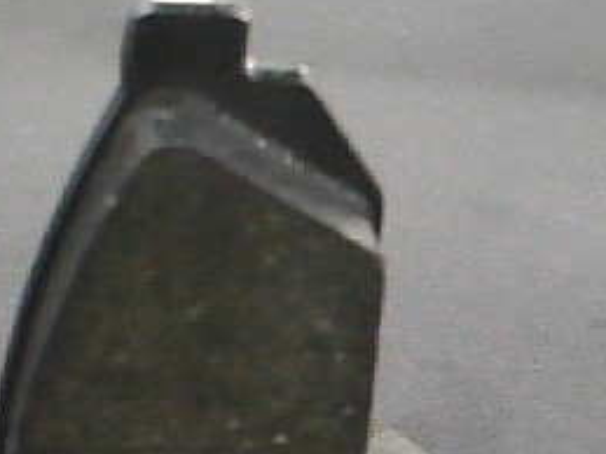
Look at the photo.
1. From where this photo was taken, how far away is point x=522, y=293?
57.7 cm.
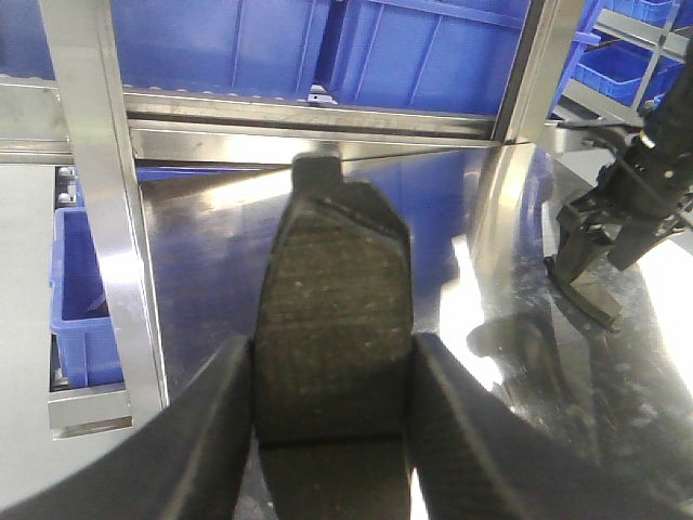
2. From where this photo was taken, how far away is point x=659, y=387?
45.7 cm.
